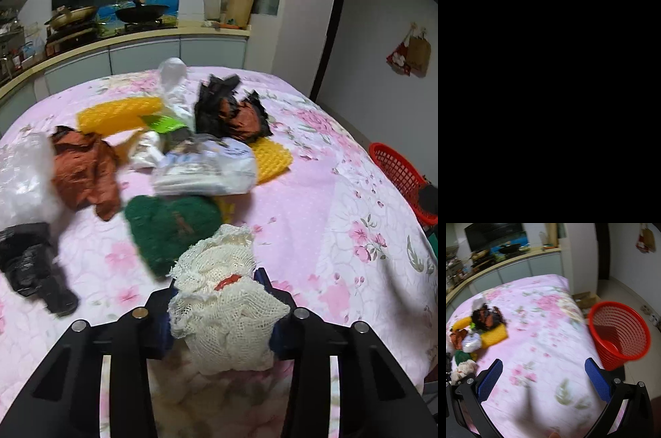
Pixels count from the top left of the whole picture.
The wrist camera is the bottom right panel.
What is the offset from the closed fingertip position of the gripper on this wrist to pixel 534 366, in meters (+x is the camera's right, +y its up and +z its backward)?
(-0.020, -0.025, -0.040)

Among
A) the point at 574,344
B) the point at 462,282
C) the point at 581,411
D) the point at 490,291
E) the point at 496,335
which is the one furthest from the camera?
the point at 462,282

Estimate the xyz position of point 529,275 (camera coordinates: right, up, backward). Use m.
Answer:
(-0.263, 0.640, -1.035)

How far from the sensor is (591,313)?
26.2 centimetres

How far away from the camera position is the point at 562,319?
233 millimetres

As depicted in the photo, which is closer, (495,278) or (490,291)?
(490,291)

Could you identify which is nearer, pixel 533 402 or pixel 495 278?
pixel 533 402

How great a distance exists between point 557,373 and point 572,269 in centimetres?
98.7

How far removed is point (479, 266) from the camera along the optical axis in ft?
2.920

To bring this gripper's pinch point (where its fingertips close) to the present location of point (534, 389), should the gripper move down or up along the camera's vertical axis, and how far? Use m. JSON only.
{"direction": "down", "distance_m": 0.058}

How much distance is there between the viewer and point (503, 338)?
0.220m

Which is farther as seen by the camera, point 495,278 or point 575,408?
point 495,278

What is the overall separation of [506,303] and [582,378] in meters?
0.332

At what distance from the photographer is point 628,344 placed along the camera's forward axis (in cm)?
29.6

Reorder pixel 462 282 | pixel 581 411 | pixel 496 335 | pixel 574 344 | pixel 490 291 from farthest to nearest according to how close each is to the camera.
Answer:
pixel 462 282
pixel 490 291
pixel 496 335
pixel 574 344
pixel 581 411

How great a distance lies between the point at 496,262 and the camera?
949 mm

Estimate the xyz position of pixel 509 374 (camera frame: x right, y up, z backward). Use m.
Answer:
(-0.079, -0.082, -0.162)

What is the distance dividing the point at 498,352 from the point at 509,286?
1.151 ft

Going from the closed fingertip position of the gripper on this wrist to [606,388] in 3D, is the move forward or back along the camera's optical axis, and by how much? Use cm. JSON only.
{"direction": "back", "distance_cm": 6.5}

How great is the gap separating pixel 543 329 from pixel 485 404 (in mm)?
202

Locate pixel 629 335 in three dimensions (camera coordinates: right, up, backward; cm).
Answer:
(27.5, -1.8, -29.3)

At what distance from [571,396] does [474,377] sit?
201 millimetres

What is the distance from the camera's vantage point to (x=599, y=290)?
1.577 metres

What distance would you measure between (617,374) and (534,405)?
0.339 meters

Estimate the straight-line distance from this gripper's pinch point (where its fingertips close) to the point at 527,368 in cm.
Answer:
5.9

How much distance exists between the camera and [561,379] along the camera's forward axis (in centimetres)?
15.0

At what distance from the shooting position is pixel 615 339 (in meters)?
0.365
